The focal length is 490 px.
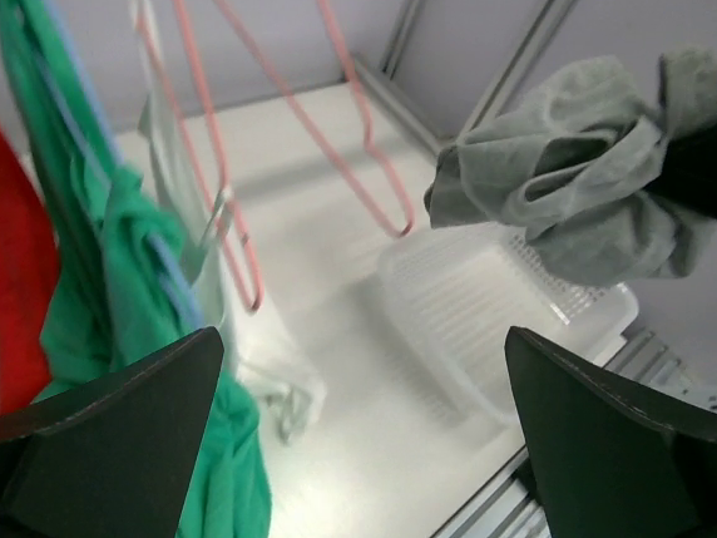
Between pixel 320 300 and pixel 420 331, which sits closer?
pixel 420 331

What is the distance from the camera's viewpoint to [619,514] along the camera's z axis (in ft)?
0.269

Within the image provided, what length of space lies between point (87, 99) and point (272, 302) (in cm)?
32.8

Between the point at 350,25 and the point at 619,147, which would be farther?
the point at 350,25

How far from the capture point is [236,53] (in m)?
0.813

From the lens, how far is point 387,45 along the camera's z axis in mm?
1035

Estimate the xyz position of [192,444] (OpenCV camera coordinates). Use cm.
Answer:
(-4.3, 4.5, 12.6)

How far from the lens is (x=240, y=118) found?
2.767 feet

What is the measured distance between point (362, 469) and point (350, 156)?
0.529 meters

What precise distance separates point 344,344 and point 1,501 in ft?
1.963

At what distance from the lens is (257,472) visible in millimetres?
497

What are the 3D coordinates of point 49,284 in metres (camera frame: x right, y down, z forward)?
(-0.305, 0.015, 0.487)

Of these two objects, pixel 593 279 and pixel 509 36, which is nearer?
pixel 593 279

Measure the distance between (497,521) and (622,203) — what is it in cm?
42.1

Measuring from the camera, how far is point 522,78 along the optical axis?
29.09 inches

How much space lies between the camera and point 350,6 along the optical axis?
890 mm

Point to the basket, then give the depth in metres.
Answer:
[490, 310], 0.759 metres

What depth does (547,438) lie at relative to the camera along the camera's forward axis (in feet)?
0.379
